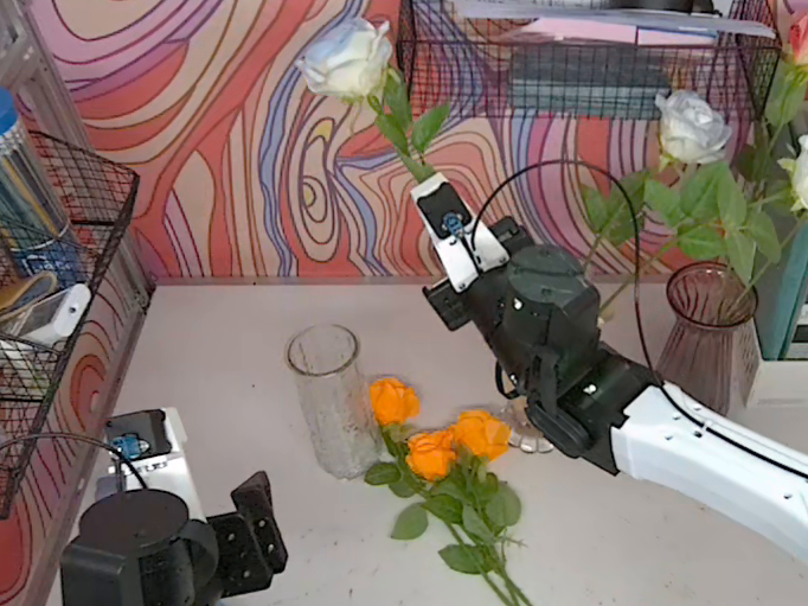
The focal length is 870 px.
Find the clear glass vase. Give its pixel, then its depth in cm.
(333, 393), 90.6 cm
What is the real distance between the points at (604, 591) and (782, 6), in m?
0.676
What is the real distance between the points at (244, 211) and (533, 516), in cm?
57.1
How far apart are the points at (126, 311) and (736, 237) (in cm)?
89.2
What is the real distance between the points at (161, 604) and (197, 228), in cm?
81.8
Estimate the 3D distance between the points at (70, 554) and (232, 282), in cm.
83.8
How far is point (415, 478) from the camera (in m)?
1.002
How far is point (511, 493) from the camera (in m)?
1.003
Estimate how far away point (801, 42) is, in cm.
84.8
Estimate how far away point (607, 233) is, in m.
0.912
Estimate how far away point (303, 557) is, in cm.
97.2
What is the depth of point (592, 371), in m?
0.678
